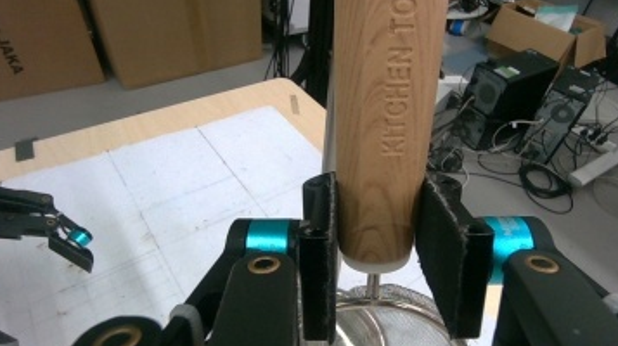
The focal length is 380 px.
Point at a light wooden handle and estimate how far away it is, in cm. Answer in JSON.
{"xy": [388, 12], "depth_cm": 7.9}
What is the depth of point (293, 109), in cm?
67.9
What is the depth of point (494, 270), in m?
0.077
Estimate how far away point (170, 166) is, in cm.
52.0
